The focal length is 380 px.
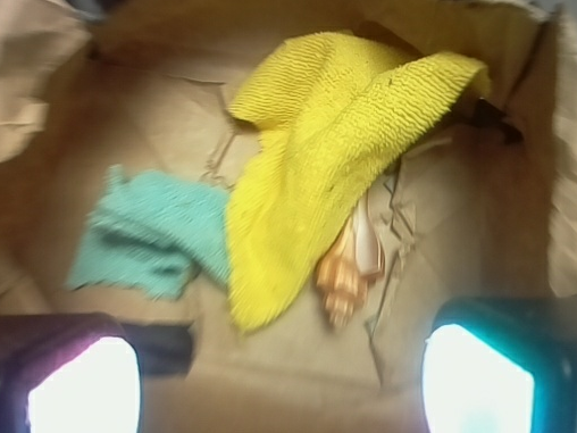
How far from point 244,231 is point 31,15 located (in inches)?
5.09

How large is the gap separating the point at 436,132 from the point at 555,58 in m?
0.10

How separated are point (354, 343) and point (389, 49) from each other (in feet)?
0.51

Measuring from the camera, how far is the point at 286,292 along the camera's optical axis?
19.5cm

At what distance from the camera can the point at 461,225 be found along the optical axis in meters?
0.22

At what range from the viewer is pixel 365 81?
188 mm

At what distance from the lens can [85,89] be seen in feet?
0.68

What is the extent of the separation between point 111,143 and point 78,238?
0.186 feet

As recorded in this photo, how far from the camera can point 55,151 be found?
0.20m

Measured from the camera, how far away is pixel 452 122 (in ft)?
0.74

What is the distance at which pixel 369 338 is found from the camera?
0.20m

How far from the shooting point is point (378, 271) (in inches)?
7.66

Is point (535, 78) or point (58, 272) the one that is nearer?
point (535, 78)

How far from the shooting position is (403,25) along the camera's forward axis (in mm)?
175

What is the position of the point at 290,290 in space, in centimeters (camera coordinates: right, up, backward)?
(0.1, -3.8, -19.4)

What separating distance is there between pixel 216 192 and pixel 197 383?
9.9 centimetres

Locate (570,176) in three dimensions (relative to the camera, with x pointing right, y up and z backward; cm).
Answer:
(9.4, 1.3, -12.3)

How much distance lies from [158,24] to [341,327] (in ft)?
0.63

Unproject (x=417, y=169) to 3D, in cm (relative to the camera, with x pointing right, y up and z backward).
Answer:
(7.5, 2.7, -22.2)

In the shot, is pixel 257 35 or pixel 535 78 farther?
pixel 257 35
